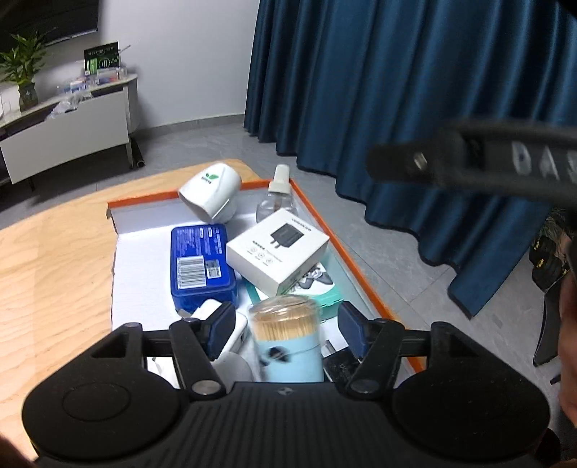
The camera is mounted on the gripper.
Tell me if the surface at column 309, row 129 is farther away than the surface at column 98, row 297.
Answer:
Yes.
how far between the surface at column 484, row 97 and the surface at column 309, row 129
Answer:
26.1 inches
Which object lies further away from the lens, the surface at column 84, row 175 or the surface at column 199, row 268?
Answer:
The surface at column 84, row 175 is the farther one.
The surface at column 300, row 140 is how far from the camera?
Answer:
Somewhere near 43.5 inches.
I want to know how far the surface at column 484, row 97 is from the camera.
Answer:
19.9 inches.
